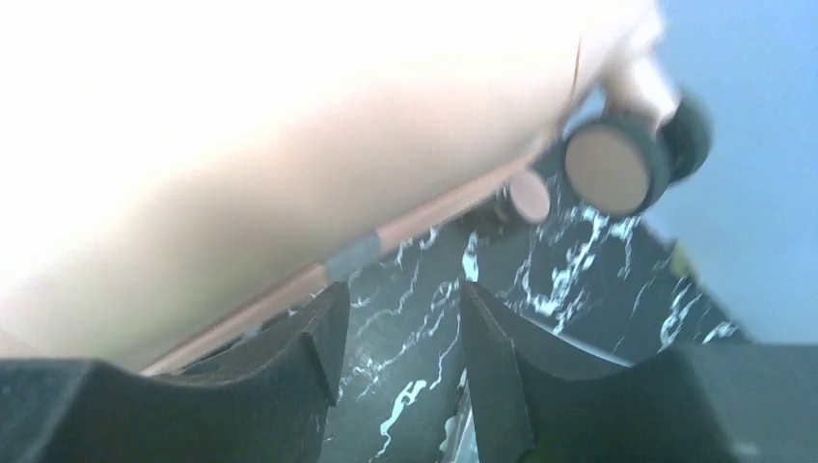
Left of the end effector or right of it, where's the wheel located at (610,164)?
right
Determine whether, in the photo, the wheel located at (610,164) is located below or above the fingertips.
above
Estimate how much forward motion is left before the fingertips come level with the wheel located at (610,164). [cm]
7.4cm
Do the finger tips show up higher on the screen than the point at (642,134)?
no
